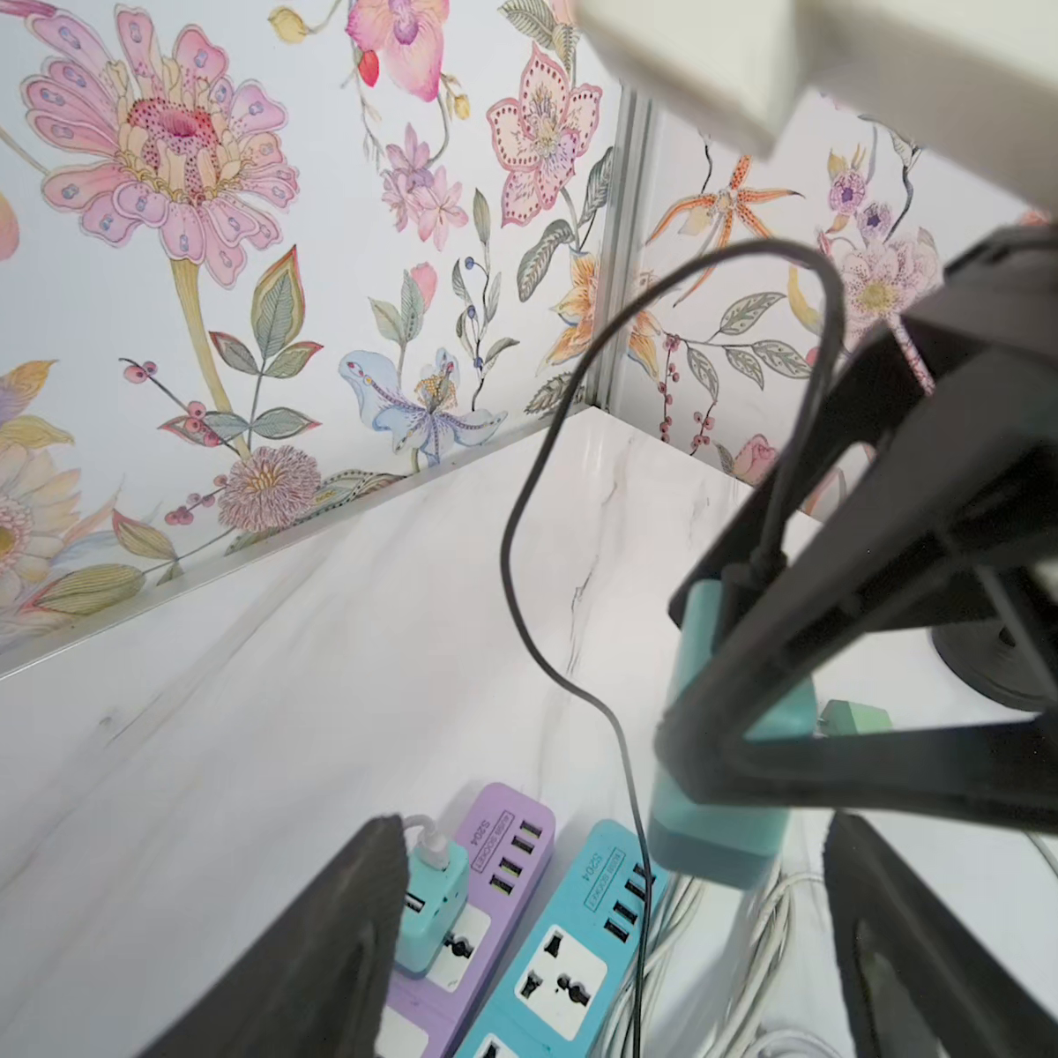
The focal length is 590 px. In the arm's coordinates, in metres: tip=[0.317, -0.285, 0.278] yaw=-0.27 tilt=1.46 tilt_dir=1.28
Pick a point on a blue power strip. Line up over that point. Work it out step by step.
Blue power strip: pixel (547, 1008)
Where the gripper would land: below the image
Offset right in the image ~ 0.002 m
Offset up in the image ~ 0.058 m
Image right, in the arm's axes = (cos(yaw), sin(yaw)) = (cos(-0.27), sin(-0.27)) = (0.964, -0.267)
Image up, in the arm's axes = (-sin(yaw), cos(yaw)) = (0.267, 0.964)
Move = offset right * image right + offset up * image up = 0.002 * (0.964, -0.267) + 0.058 * (0.267, 0.964) = (0.017, 0.055) m
Target = tip + move = (0.317, -0.285) + (0.017, 0.055) = (0.334, -0.230) m
Distance to move = sqrt(0.017**2 + 0.055**2) = 0.058 m
Lined up before moving (within 0.02 m)? 0.058 >= 0.02, so no
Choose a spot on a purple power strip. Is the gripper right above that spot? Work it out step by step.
Purple power strip: pixel (505, 831)
Where the gripper would land: below the image
Offset right in the image ~ -0.029 m
Offset up in the image ~ 0.133 m
Image right, in the arm's axes = (cos(yaw), sin(yaw)) = (cos(-0.27), sin(-0.27)) = (0.964, -0.267)
Image up, in the arm's axes = (-sin(yaw), cos(yaw)) = (0.267, 0.964)
Move = offset right * image right + offset up * image up = -0.029 * (0.964, -0.267) + 0.133 * (0.267, 0.964) = (0.008, 0.136) m
Target = tip + move = (0.317, -0.285) + (0.008, 0.136) = (0.325, -0.149) m
Distance to move = sqrt(0.008**2 + 0.136**2) = 0.136 m
Lined up (within 0.02 m)? 0.136 >= 0.02, so no
